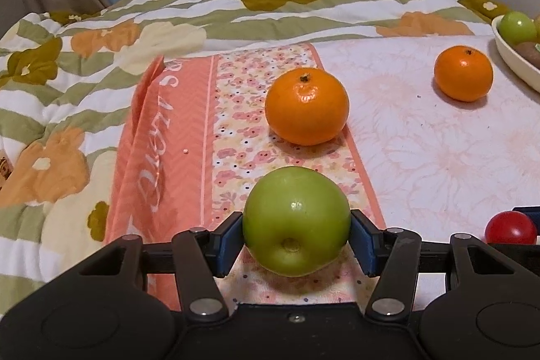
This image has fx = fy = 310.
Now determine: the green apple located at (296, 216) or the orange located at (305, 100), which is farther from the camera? the orange
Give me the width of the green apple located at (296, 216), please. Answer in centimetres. roughly 4.9 cm
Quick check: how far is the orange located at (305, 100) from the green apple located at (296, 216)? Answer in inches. roughly 3.9 in
